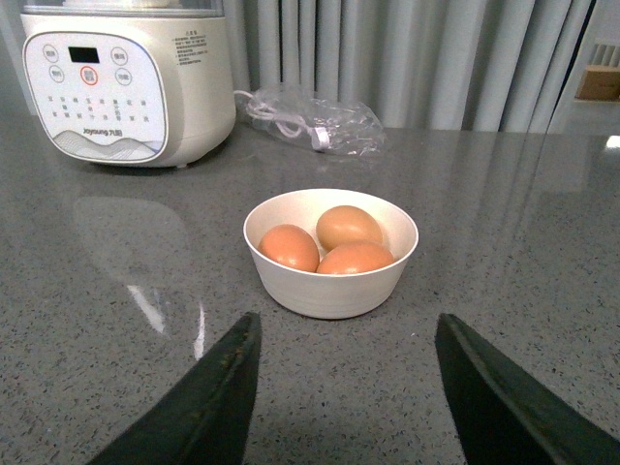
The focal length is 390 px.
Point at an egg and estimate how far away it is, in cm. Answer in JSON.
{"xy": [287, 244], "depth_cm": 25.7}
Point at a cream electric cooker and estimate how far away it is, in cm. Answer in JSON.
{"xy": [130, 79], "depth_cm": 38.8}
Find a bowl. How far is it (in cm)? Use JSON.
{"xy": [311, 294], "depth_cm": 23.3}
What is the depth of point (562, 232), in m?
0.363
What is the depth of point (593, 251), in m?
0.335
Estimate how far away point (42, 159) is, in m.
0.501
